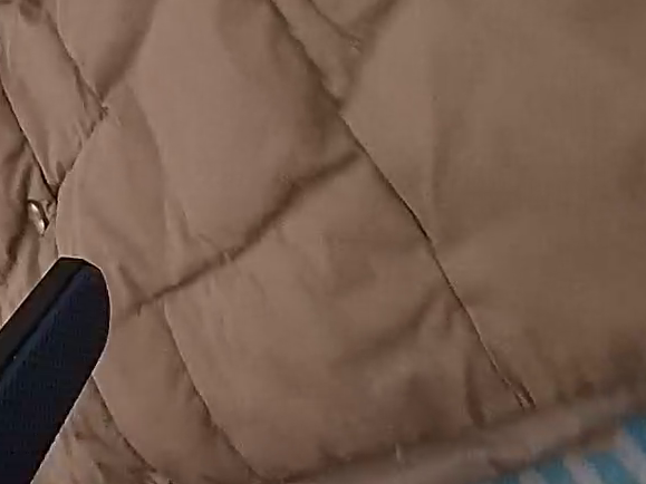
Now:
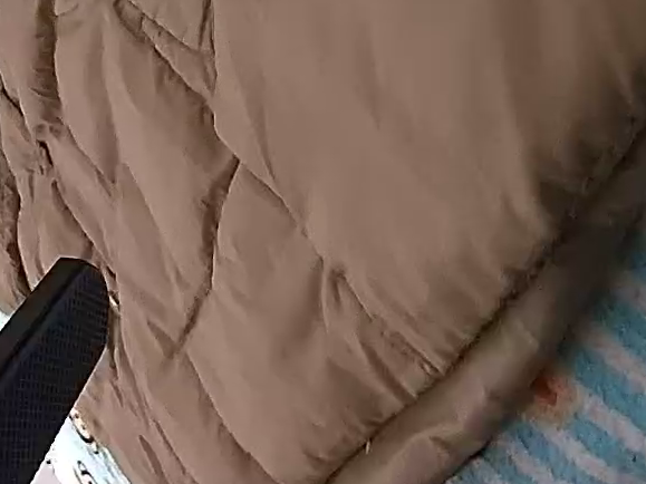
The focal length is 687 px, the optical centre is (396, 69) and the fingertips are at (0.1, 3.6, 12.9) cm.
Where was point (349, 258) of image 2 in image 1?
[507, 303]
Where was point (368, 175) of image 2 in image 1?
[581, 243]
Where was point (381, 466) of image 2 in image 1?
[406, 471]
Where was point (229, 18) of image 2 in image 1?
[438, 34]
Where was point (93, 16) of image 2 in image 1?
out of view
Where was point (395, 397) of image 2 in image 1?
[469, 419]
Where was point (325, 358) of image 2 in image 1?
[408, 375]
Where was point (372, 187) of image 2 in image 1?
[578, 254]
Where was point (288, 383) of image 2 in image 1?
[342, 386]
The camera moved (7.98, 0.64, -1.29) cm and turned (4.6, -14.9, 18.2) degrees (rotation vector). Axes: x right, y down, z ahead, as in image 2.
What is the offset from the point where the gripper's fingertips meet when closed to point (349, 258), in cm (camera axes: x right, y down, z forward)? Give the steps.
Same point in image 1: (507, 303)
Lens distortion: noticeable, but triangulation still works here
Corrected for the turn = (507, 303) rotated by (-4.6, 14.9, -18.2) degrees = (796, 309)
Shift in x = 796 - 349 = 447 px
Pixels from centre = 796 - 396 = 400 px
Depth = (focal length * move right - pixels from centre * move ahead) / shift = (687 * 7.98 - 400 * (-1.29)) / 447 = (5482.26 - (-516)) / 447 = 5998.26 / 447 = 13.4 cm
Right of the camera = (x - centre x) * depth / focal length = (349 - 396) * 13.4 / 687 = -0.9 cm
Down from the camera = (y - centre y) * depth / focal length = (258 - 69) * 13.4 / 687 = 3.7 cm
From the fingertips = (right, down, depth) - fingertips = (-0.9, 3.7, 13.4) - (0.1, 3.6, 12.9) = (-1.0, 0.1, 0.5) cm
Between the fingers? yes
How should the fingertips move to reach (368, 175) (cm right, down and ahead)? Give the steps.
Same point in image 1: (581, 243)
Lens distortion: small
Corrected for the turn = (581, 243) rotated by (-4.6, 14.9, -18.2) degrees = (861, 220)
Shift in x = 861 - 368 = 493 px
Pixels from centre = 861 - 396 = 465 px
Depth = (focal length * move right - pixels from centre * move ahead) / shift = (687 * 7.98 - 465 * (-1.29)) / 493 = (5482.26 - (-599.85)) / 493 = 6082.11 / 493 = 12.3 cm
Right of the camera = (x - centre x) * depth / focal length = (368 - 396) * 12.3 / 687 = -0.5 cm
Down from the camera = (y - centre y) * depth / focal length = (175 - 69) * 12.3 / 687 = 1.9 cm
From the fingertips = (right, down, depth) - fingertips = (-0.5, 1.9, 12.3) - (0.1, 3.6, 12.9) = (-0.6, -1.7, -0.6) cm
Between the fingers? no
